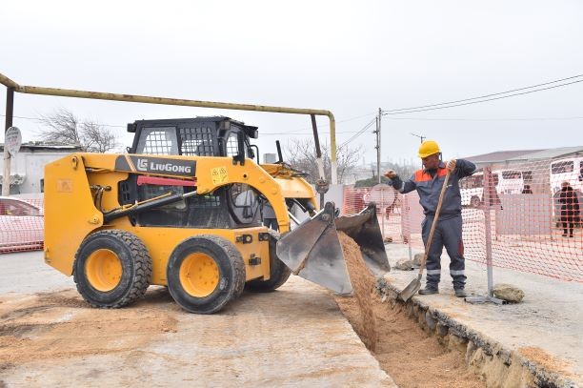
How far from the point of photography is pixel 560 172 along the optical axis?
8.75 meters

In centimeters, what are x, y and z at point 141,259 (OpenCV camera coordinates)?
(-177, 78, 671)

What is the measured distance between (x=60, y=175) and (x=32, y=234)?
29.9 ft

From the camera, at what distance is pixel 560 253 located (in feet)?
32.4

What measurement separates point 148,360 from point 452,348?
3025mm

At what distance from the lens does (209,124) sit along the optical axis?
23.6ft

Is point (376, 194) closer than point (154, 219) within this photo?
No

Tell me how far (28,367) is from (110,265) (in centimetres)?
274

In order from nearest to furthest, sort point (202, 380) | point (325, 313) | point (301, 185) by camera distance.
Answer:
point (202, 380)
point (325, 313)
point (301, 185)

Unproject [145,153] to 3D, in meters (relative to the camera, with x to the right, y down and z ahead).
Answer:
(-1.92, -0.52, 7.45)

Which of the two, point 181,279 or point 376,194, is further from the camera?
point 376,194

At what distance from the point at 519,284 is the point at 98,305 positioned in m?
5.61

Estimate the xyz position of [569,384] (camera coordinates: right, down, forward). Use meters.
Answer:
(1.87, 1.28, 3.83)

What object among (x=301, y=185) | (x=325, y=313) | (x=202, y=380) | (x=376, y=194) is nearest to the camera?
(x=202, y=380)

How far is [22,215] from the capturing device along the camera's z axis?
1515 cm

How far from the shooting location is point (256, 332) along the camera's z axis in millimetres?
5539

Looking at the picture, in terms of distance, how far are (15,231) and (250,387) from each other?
13144mm

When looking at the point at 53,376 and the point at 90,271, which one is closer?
the point at 53,376

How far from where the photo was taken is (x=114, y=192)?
7.30 meters

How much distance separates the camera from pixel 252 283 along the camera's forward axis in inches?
314

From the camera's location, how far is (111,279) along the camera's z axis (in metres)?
7.05

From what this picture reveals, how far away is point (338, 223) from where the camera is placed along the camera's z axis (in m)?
6.93

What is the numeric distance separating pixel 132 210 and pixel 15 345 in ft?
7.95
